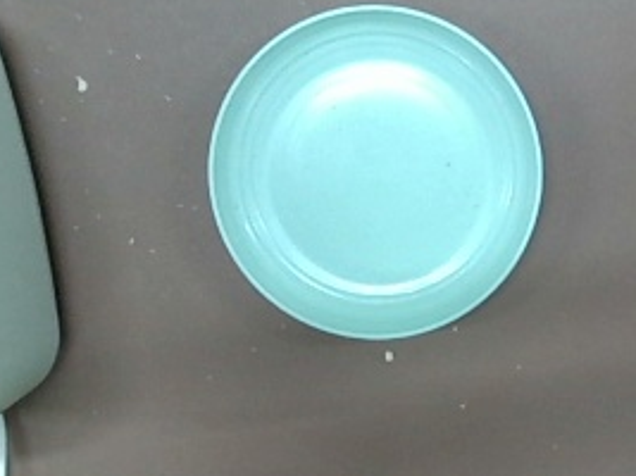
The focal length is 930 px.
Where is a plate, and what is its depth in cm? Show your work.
Location: (377, 167)
Edges: (376, 5), (376, 339)
Apparent size = 339 - 5 = 334 px
Actual size ~ 19.9 cm
Distance from the camera = focal length * actual size / apparent size = 930 * 19.9 / 334 = 55.4 cm
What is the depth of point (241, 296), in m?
0.584
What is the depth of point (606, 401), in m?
0.594
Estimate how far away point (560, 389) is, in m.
0.593
